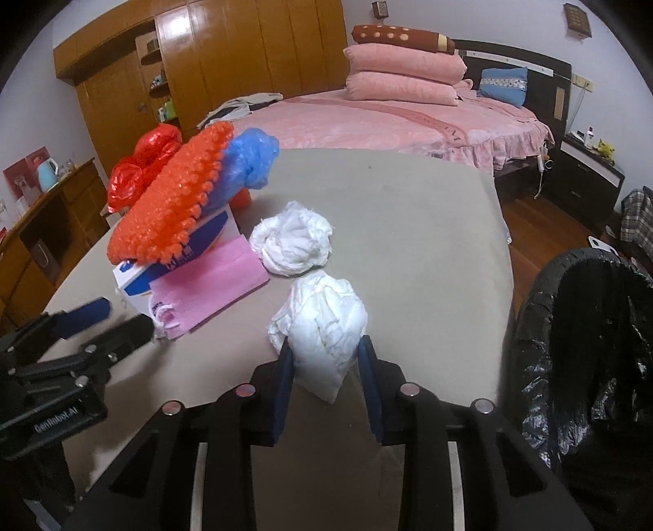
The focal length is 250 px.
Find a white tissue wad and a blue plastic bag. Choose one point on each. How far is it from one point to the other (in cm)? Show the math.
White tissue wad: pixel (291, 242), depth ≈ 16.8 cm
Blue plastic bag: pixel (250, 155), depth ≈ 15.6 cm
Offset in the image plane ≈ 6.9 cm
Depth offset = 16.8 - 15.6 = 1.2 cm
Distance = sqrt(offset in the image plane^2 + depth offset^2) = sqrt(6.9^2 + 1.2^2) = 7.0 cm
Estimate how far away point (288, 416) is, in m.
0.12
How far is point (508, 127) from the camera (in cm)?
78.2
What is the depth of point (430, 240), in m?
0.19
